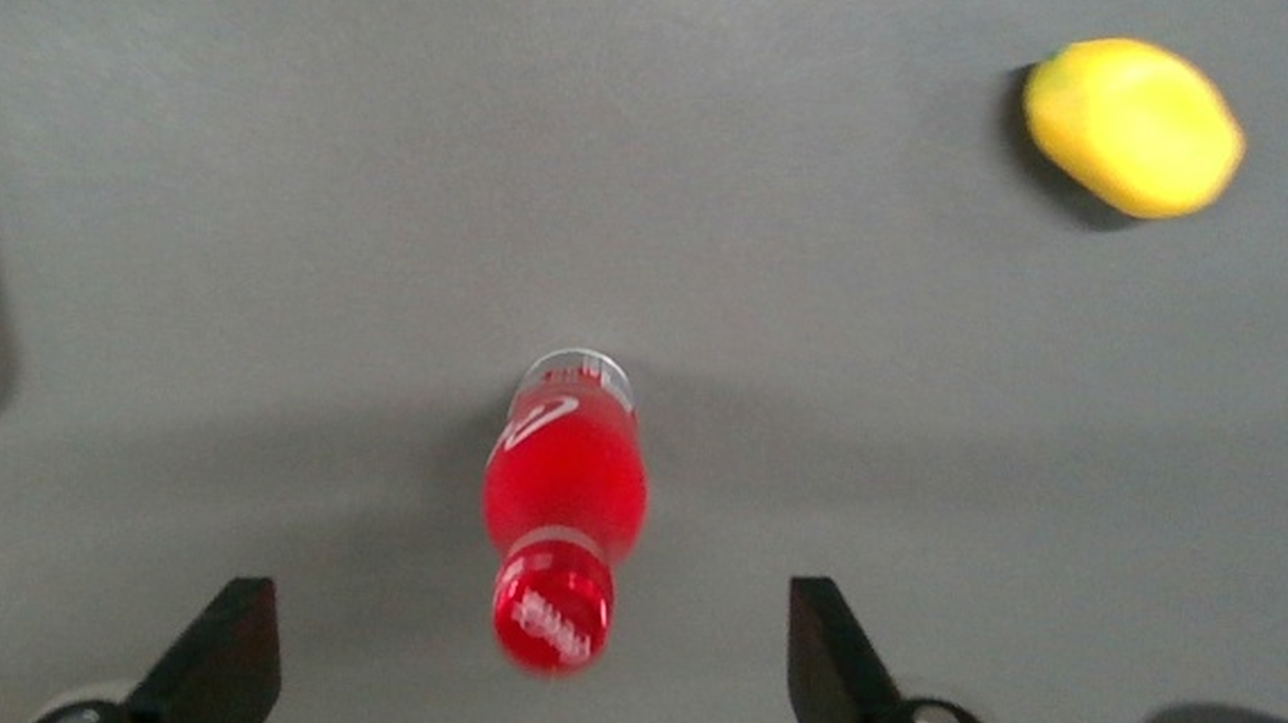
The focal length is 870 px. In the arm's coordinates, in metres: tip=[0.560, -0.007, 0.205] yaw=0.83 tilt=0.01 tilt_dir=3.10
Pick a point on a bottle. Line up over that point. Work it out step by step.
Bottle: at (564, 487)
Where the gripper would land: (546, 453)
Gap right in the picture ≈ 0.005 m
Gap up in the picture ≈ -0.005 m
Picture right, in the arm's axes = (cos(yaw), sin(yaw)) = (cos(0.83), sin(0.83)) = (0.675, 0.738)
Picture up, in the arm's axes = (-sin(yaw), cos(yaw)) = (-0.738, 0.675)
Move = gap right × picture right + gap up × picture up = 0.005 × (0.675, 0.738) + (-0.005) × (-0.738, 0.675) = (0.007, 0.000) m
Target = tip + move = (0.560, -0.007) + (0.007, 0.000) = (0.567, -0.007) m
Distance to move = √(0.007² + 0.000²) = 0.007 m
Lined up before the move (within 0.02 m)? 0.007 < 0.02, so yes
